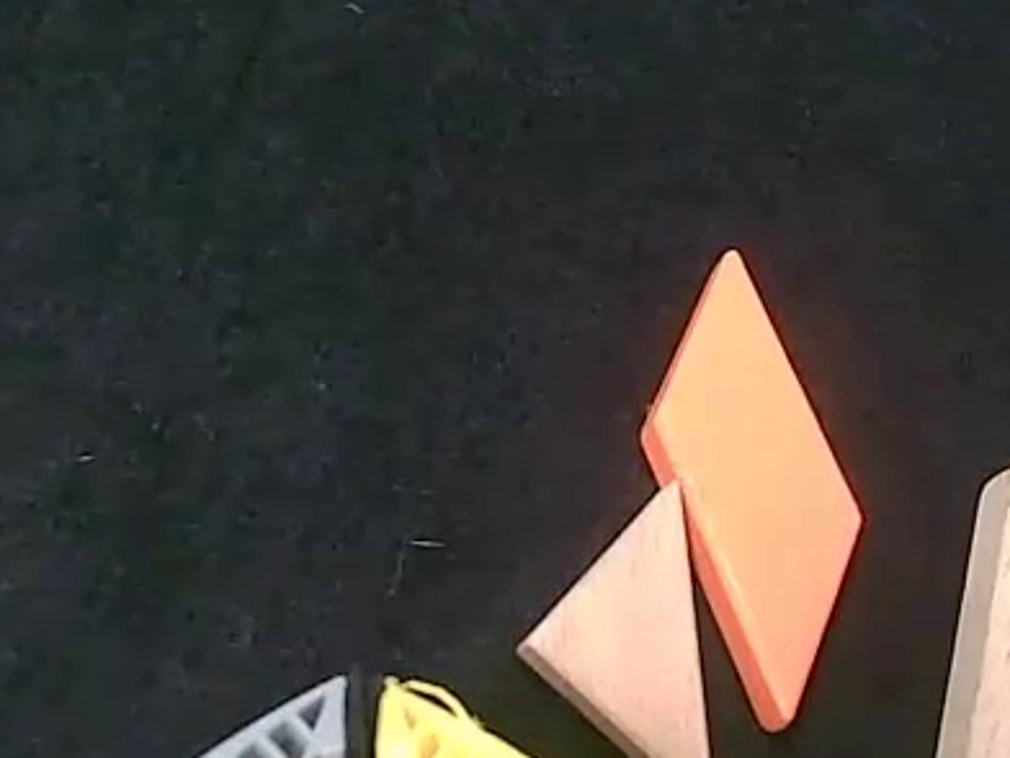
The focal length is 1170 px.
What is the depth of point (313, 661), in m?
0.164
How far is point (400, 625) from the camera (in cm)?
16.7
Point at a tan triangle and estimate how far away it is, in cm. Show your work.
Location: (614, 645)
Opposite edges: (533, 668), (697, 650)
Size in the image = sqrt((697 - 533)^2 + (668 - 650)^2) = 165 px
Physical size: about 2.3 cm
Depth = focal length * physical size / size in the image = 1170 * 2.3 / 165 = 16.3 cm
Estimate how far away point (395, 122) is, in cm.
19.4
